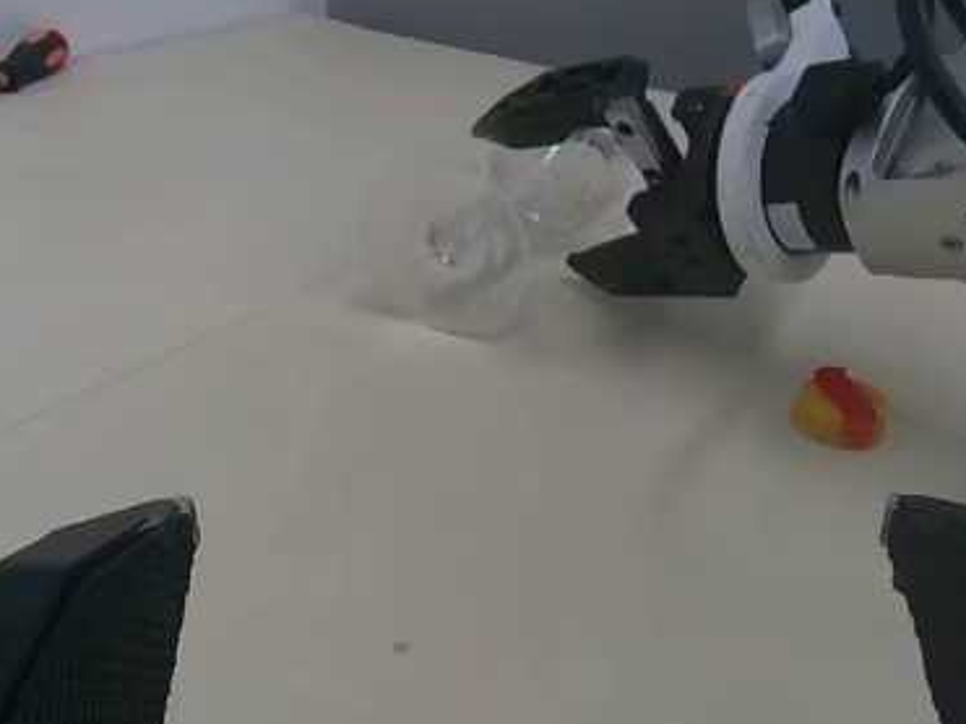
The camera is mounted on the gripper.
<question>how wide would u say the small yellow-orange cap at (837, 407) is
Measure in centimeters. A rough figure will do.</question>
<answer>3</answer>
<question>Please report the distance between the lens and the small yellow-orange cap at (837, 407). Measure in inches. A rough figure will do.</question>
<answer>13</answer>
